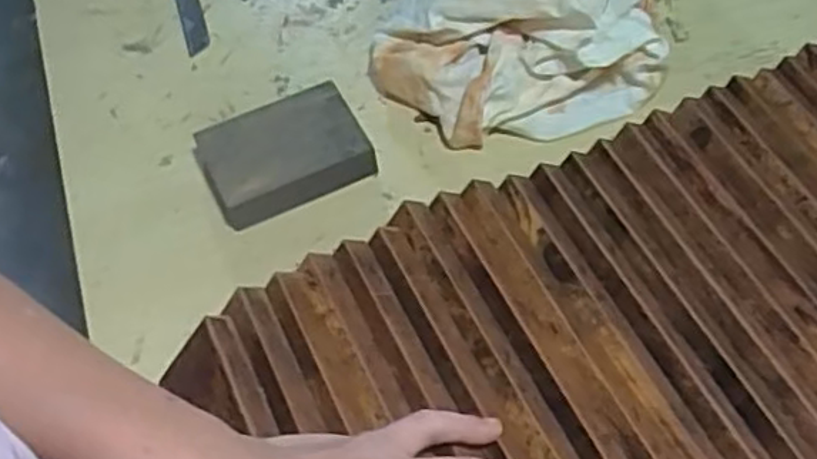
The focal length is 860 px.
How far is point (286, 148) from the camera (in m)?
0.54
